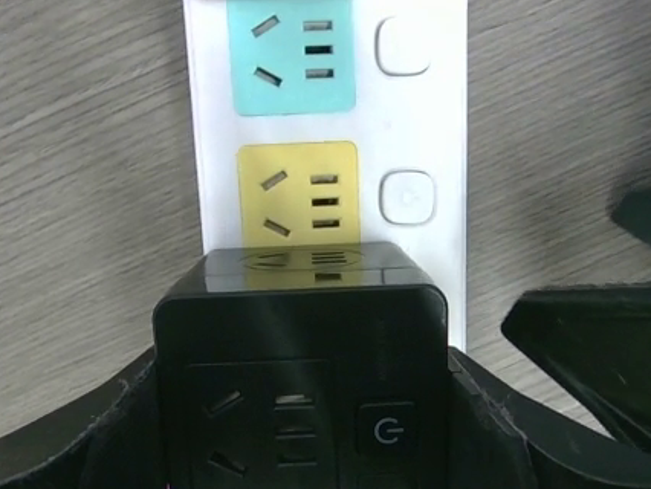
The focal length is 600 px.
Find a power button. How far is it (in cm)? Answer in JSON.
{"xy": [387, 424], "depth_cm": 12.5}
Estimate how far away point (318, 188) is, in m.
0.171
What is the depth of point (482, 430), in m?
0.104
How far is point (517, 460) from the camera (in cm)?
8.7
